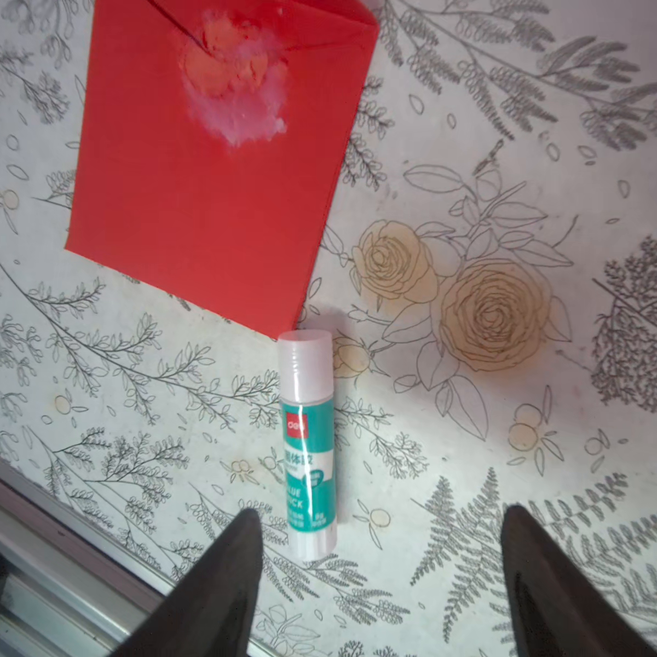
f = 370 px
Q: Please report the left/right offset of the red envelope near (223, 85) from the gripper. In centimeters, please. Roughly is fine. Digits only. Positive means left.
A: 6
Q: How far is the red envelope from the tool's pointing line, up or down, in the wrist camera image, in centimeters? Roughly is fine. Digits only. Positive means up.
A: 10
Q: find the forward offset of the red envelope from the fingertips along the tool axis
In centimeters, please. Roughly is fine. Digits only.
A: 9
Q: Is the small white cap near (307, 373) beyond where the jaws end up after a 2.3 cm advance along their pointing direction? Answer yes or no.
A: Yes
Q: Figure out if the end effector must move up or down in its own image frame to point at the small white cap near (307, 373).
A: up
